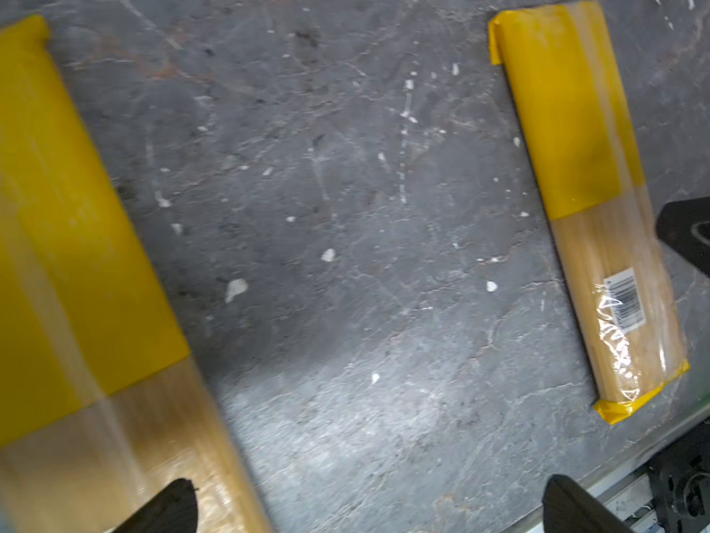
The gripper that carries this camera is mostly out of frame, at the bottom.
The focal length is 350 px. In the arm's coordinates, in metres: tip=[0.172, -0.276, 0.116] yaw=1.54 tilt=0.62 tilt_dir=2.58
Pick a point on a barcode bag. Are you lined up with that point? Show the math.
Barcode bag: at (549, 43)
Going straight down, the gripper lands at: (302, 413)
Gap right in the image ≈ 0.153 m
Gap up in the image ≈ 0.215 m
Image right, in the arm's axes = (cos(yaw), sin(yaw)) = (cos(1.54), sin(1.54)) = (0.031, 1.000)
Image up, in the arm's axes = (-sin(yaw), cos(yaw)) = (-1.000, 0.031)
Move = gap right * image right + gap up * image up = 0.153 * (0.031, 1.000) + 0.215 * (-1.000, 0.031) = (-0.210, 0.160) m
New position = tip + move = (0.172, -0.276) + (-0.210, 0.160) = (-0.038, -0.116) m
Distance to move = sqrt((-0.210)^2 + 0.160^2) = 0.264 m
Lined up (within 0.02 m)? 0.264 >= 0.02, so no
